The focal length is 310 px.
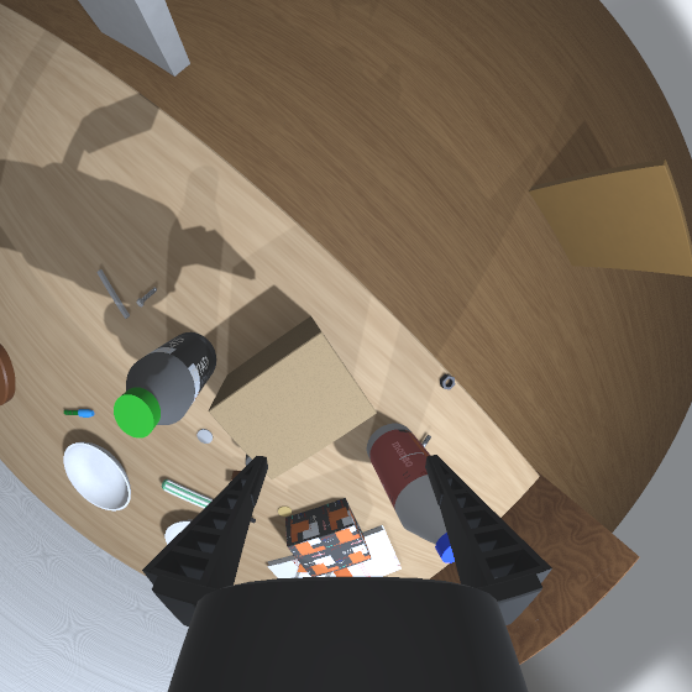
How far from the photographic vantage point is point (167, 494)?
0.314m

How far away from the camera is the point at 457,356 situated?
1.144 meters

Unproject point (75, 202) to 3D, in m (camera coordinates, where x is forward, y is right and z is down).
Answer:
(0.218, -0.300, -0.160)

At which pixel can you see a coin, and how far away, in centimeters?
[204,436], 30.6 centimeters

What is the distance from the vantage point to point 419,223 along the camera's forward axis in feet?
3.268

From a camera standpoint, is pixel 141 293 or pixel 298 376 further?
pixel 141 293

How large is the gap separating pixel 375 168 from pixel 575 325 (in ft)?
4.052

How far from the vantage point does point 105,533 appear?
308mm

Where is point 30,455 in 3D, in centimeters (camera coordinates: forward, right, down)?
(25.8, -47.2, 16.3)

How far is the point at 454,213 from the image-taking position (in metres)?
1.011

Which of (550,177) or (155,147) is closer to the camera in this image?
(155,147)

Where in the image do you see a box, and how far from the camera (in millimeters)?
(291, 399), 223 millimeters

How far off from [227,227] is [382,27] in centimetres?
133.3

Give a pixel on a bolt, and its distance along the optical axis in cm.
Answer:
[146,297], 25.8 cm

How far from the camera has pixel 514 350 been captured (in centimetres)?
120.0

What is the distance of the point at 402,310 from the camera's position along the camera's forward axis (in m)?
1.056

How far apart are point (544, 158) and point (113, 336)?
165.1 cm

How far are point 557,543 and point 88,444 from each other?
729 millimetres

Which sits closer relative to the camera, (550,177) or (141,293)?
(141,293)

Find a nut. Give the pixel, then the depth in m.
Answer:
(449,384), 0.348 m

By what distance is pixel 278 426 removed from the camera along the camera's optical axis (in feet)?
0.742

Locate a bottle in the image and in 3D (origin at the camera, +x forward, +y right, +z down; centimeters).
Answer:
[164, 384], at (17.9, -12.1, 2.6)
